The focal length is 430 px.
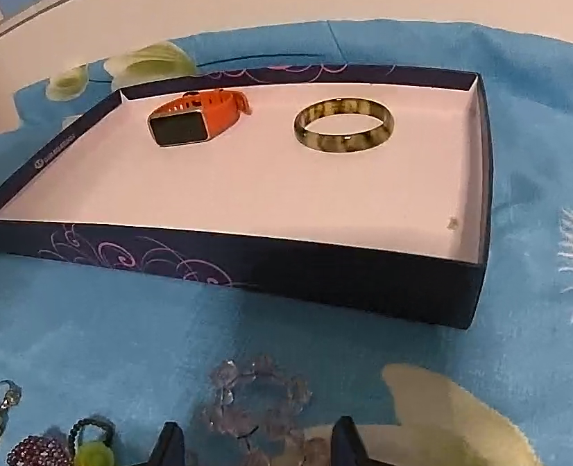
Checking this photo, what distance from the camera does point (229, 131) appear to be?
11.48 inches

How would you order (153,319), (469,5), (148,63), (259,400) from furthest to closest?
(148,63) > (469,5) > (153,319) > (259,400)

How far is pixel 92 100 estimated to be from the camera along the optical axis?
18.50 inches

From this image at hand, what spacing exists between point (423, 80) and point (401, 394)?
21.6 centimetres

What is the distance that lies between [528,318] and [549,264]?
0.033 m

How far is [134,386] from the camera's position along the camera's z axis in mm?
145

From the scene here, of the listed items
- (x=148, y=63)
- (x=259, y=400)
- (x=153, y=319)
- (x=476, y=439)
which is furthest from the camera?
(x=148, y=63)

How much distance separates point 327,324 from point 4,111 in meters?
0.694

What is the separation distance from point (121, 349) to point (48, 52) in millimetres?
503

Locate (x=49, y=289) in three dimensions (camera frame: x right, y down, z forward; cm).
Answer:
(-12.7, 2.5, 20.2)

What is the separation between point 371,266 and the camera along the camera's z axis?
5.40 inches

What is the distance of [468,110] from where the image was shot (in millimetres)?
261

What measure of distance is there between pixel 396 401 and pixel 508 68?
29.2 centimetres

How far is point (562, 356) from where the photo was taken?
0.406 feet

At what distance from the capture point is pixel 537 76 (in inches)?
11.17

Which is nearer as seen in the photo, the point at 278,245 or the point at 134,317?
the point at 278,245

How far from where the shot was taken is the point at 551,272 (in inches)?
6.04

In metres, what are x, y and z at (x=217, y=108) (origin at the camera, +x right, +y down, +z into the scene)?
(-0.046, -0.087, 0.284)

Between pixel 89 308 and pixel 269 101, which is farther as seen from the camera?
pixel 269 101

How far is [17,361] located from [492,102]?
0.337 metres

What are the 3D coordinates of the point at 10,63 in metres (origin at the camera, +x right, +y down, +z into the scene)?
(-0.397, -0.282, 0.508)

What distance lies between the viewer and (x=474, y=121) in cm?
24.3

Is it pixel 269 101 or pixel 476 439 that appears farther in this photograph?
pixel 269 101
